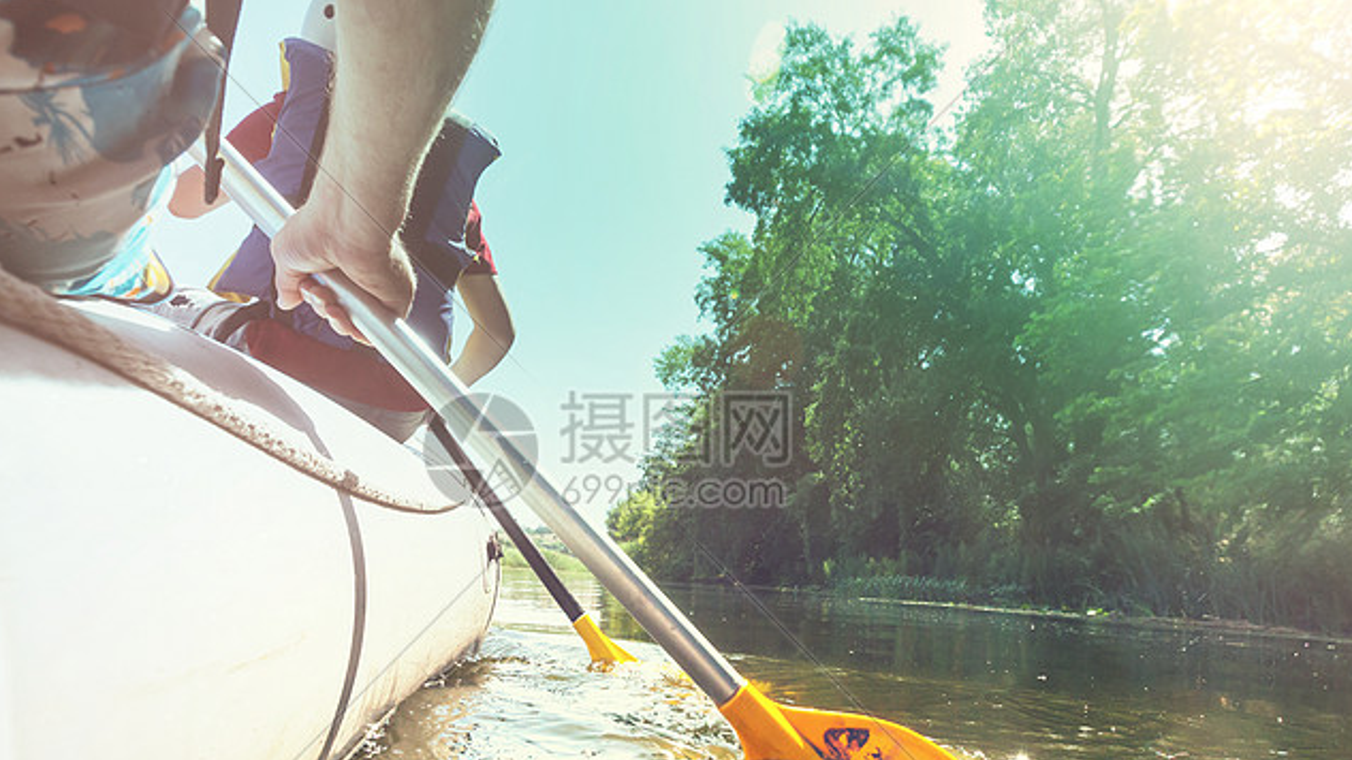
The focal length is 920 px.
Query: how far away is the yellow paddle blade seen at (836, 741) from the camera in this shot
Result: 41.1 inches
Query: How far is the metal paddle shaft seen at (502, 453) from the yellow paddle blade seen at (836, 741)?
Result: 19.6 inches
